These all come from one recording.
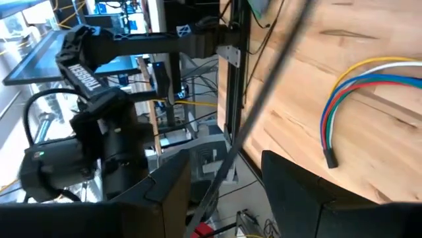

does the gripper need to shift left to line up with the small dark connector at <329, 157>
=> No
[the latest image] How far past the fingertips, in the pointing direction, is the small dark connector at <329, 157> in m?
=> 0.244 m
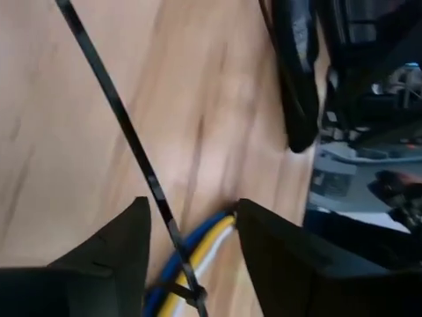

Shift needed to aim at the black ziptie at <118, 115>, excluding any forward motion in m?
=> Left by 0.034 m, then up by 0.031 m
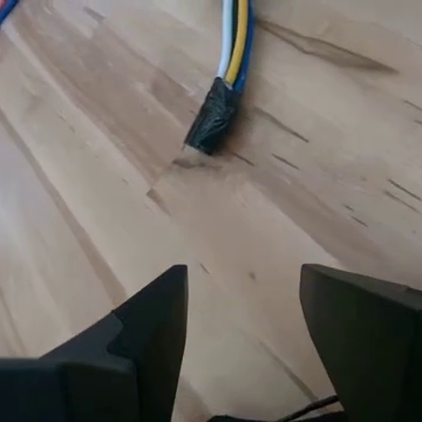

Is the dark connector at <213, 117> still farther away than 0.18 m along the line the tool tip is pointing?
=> No
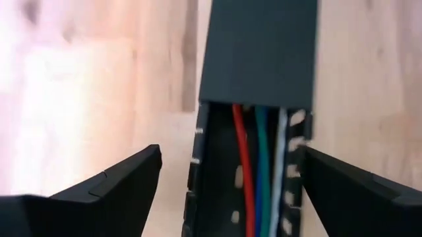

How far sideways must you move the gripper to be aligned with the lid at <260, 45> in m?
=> Right by 0.011 m
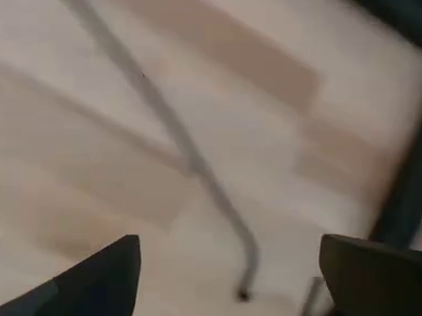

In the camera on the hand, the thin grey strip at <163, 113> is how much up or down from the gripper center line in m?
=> Up by 0.024 m
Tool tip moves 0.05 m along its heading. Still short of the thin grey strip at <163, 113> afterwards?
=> Yes
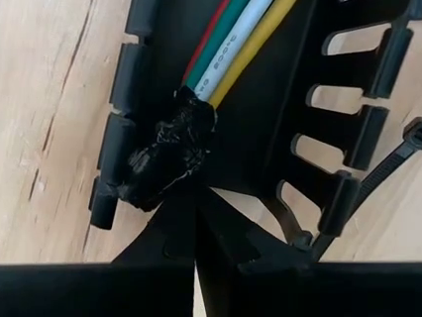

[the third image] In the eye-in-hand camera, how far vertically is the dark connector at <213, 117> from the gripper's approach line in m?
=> Up by 0.034 m
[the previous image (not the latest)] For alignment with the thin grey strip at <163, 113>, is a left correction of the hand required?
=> Yes
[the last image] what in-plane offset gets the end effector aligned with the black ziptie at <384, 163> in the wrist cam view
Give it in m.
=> Right by 0.061 m, then up by 0.014 m
